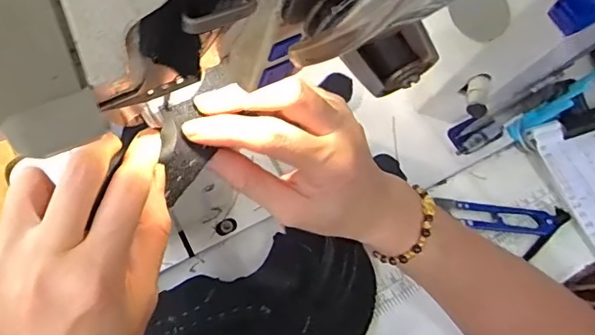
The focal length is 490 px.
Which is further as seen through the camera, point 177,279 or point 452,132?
point 452,132

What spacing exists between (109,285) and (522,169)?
43.6 cm

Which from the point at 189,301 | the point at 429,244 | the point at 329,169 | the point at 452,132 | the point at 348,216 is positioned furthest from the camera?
the point at 452,132

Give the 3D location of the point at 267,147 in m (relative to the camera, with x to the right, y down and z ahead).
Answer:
(-0.015, -0.009, 0.226)

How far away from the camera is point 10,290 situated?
0.175m

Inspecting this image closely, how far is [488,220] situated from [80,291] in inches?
15.28

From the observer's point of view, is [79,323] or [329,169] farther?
[329,169]

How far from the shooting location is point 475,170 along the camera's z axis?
0.503 m

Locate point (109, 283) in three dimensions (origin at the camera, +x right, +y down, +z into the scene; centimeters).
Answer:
(-7.2, 4.4, 18.1)

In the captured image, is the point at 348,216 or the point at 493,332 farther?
the point at 493,332

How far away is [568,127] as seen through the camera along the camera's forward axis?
1.740 ft

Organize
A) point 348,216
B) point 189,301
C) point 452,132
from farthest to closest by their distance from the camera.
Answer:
point 452,132 > point 189,301 > point 348,216

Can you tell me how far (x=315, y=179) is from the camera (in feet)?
0.808

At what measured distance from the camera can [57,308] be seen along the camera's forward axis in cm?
17.4

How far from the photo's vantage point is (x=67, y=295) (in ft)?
0.567

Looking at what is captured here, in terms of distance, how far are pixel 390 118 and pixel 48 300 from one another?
378 millimetres

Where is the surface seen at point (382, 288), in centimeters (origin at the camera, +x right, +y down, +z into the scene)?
(6.5, 9.8, 43.7)

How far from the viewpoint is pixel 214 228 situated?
0.406 m

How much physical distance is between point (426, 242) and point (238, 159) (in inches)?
5.36

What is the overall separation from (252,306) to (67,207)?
0.200 meters

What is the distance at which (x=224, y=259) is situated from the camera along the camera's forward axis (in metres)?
0.411

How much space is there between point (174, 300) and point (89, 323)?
7.36 inches

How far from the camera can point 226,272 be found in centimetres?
40.8
